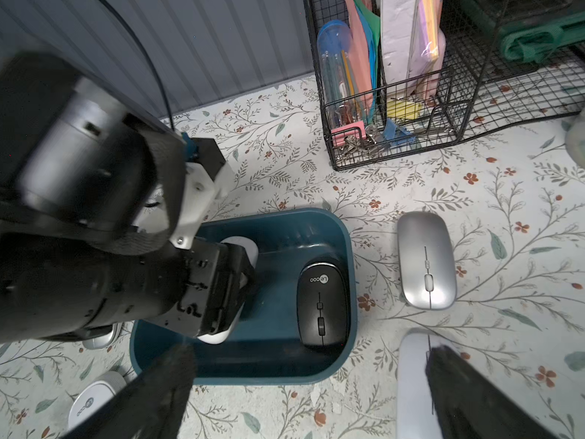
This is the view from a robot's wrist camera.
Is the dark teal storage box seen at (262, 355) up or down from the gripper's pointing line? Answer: Down
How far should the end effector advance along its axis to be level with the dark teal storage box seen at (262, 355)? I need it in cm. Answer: 12.6 centimetres
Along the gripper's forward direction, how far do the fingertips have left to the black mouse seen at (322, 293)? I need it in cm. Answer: 14.6 centimetres
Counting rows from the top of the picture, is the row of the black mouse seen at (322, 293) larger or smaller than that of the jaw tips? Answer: Smaller
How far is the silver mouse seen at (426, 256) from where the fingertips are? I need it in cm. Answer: 21.8 centimetres
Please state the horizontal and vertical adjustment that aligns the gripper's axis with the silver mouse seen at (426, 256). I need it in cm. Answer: Right 12.2 centimetres, then down 7.2 centimetres
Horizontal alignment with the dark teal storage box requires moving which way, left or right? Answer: Left
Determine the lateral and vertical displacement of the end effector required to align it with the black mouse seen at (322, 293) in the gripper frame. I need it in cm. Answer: Right 0.8 centimetres, then down 10.5 centimetres
